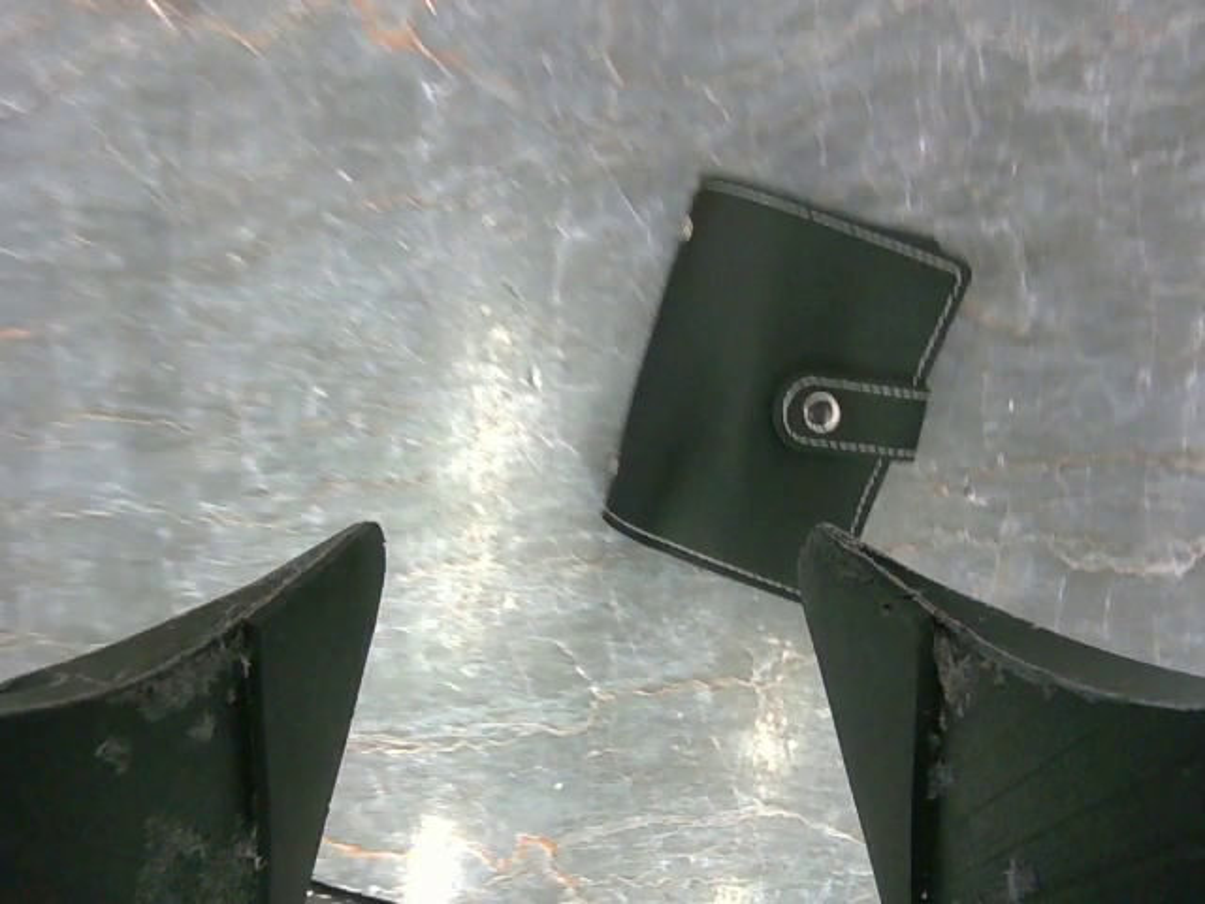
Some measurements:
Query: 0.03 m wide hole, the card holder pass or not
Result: No.
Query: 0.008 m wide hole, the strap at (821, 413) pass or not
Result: No.
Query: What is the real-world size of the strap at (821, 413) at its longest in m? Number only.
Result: 0.043
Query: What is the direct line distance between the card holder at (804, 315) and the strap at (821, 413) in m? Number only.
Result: 0.028
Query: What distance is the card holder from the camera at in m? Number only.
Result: 0.206
